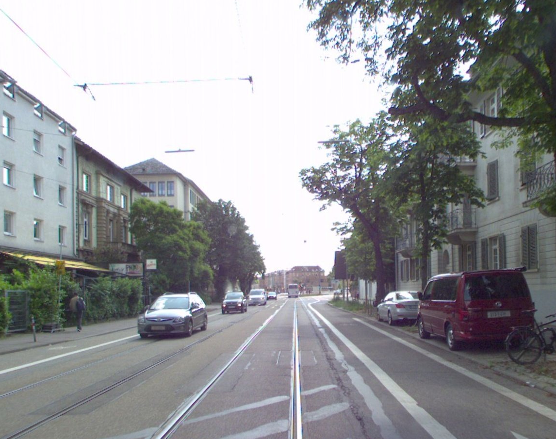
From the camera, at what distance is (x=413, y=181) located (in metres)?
17.0

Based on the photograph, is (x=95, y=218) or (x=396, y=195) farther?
(x=95, y=218)

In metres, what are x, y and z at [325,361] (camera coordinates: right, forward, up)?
(1.03, 9.76, -3.01)

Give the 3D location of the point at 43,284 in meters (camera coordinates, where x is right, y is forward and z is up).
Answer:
(-10.31, 20.73, -2.92)

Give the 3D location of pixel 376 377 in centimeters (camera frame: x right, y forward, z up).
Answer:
(168, 771, -266)

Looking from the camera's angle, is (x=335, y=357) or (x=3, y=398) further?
(x=335, y=357)

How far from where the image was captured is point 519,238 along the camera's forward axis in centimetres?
1914

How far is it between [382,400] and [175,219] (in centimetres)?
3989

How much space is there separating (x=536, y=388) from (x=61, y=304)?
893 inches

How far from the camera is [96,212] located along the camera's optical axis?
41167mm

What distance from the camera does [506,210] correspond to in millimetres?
20486

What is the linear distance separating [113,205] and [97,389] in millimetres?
39413

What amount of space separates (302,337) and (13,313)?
1207 centimetres

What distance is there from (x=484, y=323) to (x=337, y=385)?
5.38m

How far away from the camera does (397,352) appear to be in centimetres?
1114

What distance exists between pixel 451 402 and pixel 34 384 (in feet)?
22.0

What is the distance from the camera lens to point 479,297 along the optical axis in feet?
36.0

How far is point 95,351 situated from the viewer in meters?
12.3

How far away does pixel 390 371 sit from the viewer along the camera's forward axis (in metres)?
8.59

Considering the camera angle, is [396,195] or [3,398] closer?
[3,398]

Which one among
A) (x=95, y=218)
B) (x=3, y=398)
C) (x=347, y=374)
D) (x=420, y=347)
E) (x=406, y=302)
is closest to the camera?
(x=3, y=398)

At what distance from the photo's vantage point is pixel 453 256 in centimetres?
2695

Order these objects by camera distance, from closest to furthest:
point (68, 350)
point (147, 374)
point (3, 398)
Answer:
point (3, 398)
point (147, 374)
point (68, 350)
